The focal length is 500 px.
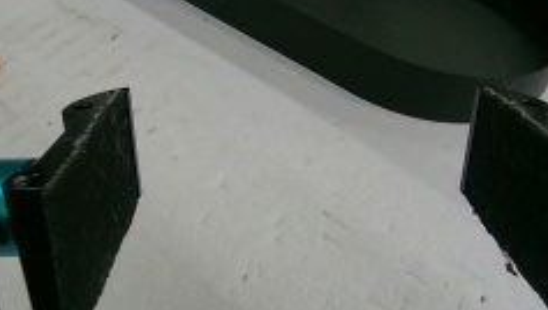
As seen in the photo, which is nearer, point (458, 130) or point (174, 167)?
point (174, 167)

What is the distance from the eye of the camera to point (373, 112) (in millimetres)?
243

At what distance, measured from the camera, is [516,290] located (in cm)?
18.7

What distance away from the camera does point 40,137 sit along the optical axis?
0.21 metres

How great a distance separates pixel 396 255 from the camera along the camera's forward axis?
0.628 feet

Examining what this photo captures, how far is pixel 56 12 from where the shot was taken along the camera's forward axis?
10.57 inches

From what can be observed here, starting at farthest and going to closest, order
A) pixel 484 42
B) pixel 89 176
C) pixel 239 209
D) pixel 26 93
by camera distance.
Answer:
pixel 484 42, pixel 26 93, pixel 239 209, pixel 89 176

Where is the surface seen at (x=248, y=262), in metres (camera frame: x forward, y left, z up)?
(0.183, 0.009, -0.039)

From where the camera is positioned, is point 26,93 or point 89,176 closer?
point 89,176

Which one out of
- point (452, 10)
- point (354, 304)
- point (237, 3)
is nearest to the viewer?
point (354, 304)

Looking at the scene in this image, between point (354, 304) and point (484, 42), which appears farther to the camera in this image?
point (484, 42)

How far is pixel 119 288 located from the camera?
0.559 feet

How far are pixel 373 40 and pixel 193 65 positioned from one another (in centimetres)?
10.4

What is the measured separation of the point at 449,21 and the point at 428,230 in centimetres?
15.7

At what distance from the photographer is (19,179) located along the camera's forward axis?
73 millimetres

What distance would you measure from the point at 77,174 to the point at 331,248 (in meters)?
0.13

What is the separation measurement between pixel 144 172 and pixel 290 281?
0.242ft

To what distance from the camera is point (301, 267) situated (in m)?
0.18

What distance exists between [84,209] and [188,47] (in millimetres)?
189

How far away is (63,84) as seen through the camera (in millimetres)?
233

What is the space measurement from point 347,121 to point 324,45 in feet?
0.13

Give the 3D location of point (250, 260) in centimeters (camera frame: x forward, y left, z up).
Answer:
(18.3, 0.8, -3.8)

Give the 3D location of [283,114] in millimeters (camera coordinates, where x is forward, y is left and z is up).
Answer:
(235, -4, 19)
